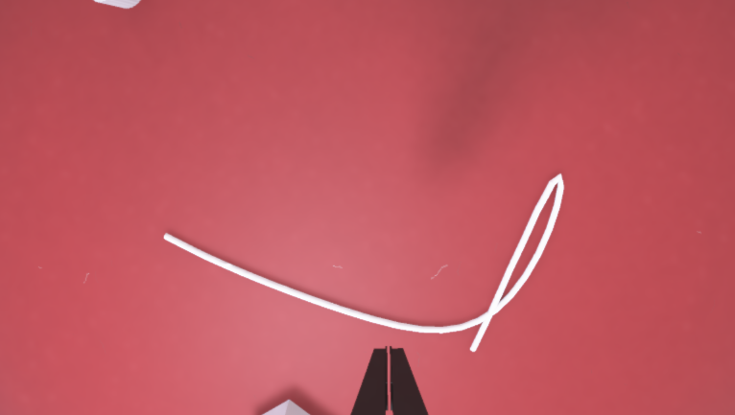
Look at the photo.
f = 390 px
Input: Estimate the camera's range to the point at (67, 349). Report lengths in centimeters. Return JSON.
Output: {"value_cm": 25.7}
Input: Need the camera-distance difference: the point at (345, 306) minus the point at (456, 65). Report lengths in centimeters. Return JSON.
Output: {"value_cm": 4.4}
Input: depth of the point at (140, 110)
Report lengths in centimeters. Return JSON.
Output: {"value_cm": 19.3}
